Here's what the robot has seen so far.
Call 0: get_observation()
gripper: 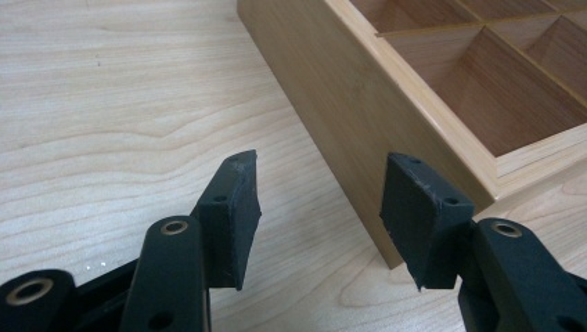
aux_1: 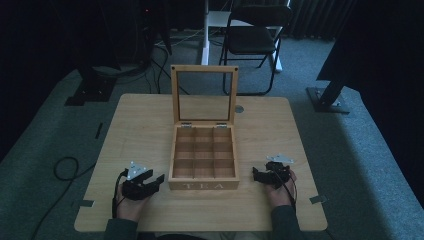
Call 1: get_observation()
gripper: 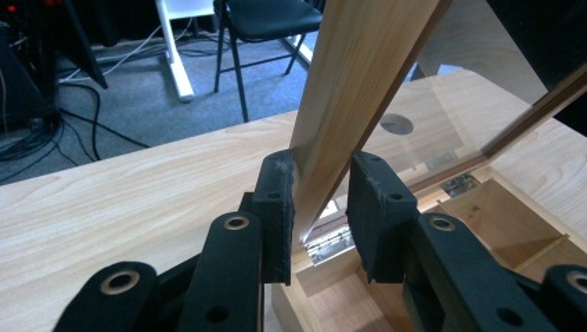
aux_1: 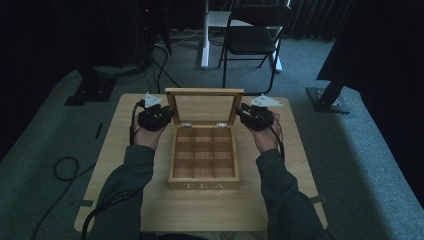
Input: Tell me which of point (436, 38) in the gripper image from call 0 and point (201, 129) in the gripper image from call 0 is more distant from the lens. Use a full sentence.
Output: In terms of distance to the camera, between point (436, 38) in the gripper image from call 0 and point (201, 129) in the gripper image from call 0 the larger belongs to point (201, 129) in the gripper image from call 0.
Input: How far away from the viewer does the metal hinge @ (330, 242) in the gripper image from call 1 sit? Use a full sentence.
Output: Looking through the camera, the metal hinge @ (330, 242) in the gripper image from call 1 is about 0.220 m away.
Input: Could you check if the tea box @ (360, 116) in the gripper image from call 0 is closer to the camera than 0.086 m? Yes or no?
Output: no
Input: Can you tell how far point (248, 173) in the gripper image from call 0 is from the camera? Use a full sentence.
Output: The z-distance from the camera to point (248, 173) in the gripper image from call 0 is 0.094 m.
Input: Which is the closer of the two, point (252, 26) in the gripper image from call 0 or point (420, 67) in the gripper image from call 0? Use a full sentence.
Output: Checking point (252, 26) in the gripper image from call 0 against point (420, 67) in the gripper image from call 0, the one with less depth is point (420, 67) in the gripper image from call 0.
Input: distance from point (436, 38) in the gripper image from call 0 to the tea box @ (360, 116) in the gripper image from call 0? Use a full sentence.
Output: The Euclidean distance from point (436, 38) in the gripper image from call 0 to the tea box @ (360, 116) in the gripper image from call 0 measures 0.056 m.
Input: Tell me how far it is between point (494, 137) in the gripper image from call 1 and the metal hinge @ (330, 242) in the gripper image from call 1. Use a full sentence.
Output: The vector from point (494, 137) in the gripper image from call 1 to the metal hinge @ (330, 242) in the gripper image from call 1 has a length of 0.164 m.
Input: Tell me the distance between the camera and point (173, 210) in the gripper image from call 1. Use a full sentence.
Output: The range from the camera to point (173, 210) in the gripper image from call 1 is 0.317 m.
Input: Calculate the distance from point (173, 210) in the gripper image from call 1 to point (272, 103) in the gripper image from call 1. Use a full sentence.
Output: Measured in 3D, the distance from point (173, 210) in the gripper image from call 1 to point (272, 103) in the gripper image from call 1 is 1.211 m.
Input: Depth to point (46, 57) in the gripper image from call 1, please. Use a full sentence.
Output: From the look of it, point (46, 57) in the gripper image from call 1 is 1.359 m from the camera.
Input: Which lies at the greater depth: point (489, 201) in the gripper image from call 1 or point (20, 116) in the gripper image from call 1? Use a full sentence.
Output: As for point (489, 201) in the gripper image from call 1 and point (20, 116) in the gripper image from call 1, the farther away is point (20, 116) in the gripper image from call 1.
